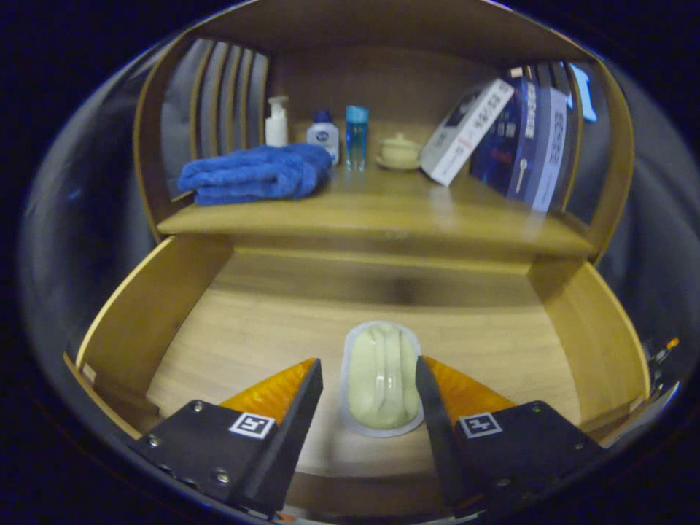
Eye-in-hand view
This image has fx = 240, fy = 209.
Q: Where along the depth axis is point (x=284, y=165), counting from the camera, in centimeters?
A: 22.4 centimeters
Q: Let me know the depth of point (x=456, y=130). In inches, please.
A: 11.6 inches
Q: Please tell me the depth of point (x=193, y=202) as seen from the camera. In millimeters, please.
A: 266 millimeters
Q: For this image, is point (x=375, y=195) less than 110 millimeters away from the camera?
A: no
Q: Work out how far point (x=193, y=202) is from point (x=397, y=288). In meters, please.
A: 0.311 meters
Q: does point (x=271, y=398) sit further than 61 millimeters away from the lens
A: yes
